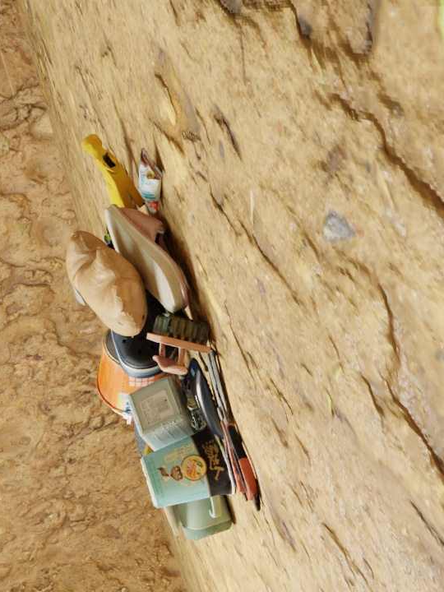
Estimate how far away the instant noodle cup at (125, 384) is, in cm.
128.0
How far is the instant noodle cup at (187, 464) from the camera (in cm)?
113.0
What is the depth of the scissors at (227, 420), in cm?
95.2
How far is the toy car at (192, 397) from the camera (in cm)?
111.8
